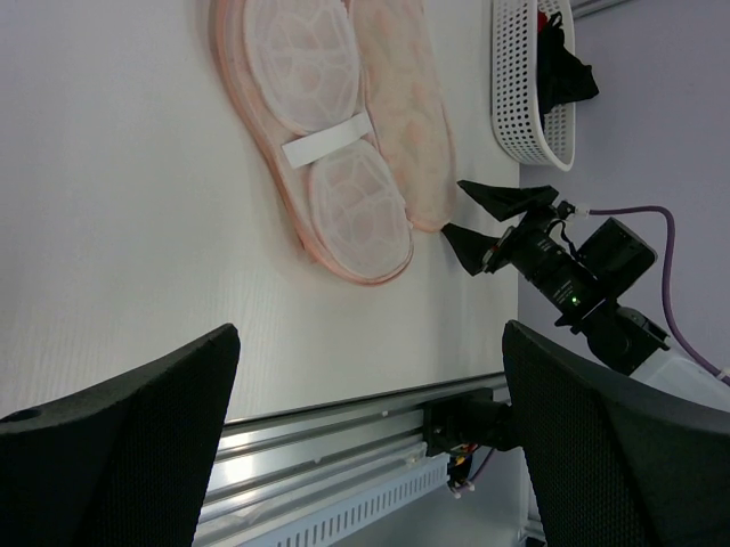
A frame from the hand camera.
how far between the spot at (35, 470) and the spot at (240, 327)
A. 29.6 inches B. 19.0 inches C. 7.8 inches D. 12.2 inches
D. 12.2 inches
Please identify which of the spot at (240, 327) and the spot at (211, 405) is nearest the camera.
A. the spot at (211, 405) B. the spot at (240, 327)
A. the spot at (211, 405)
The spot at (35, 470) and the spot at (311, 504): which is further from the camera?
A. the spot at (35, 470) B. the spot at (311, 504)
B. the spot at (311, 504)
What is the depth value of the spot at (339, 441)?
A. 31.6 inches B. 17.9 inches
B. 17.9 inches
Is the spot at (234, 108) at a shallower depth than the spot at (349, 421)?
A. Yes B. No
A. Yes
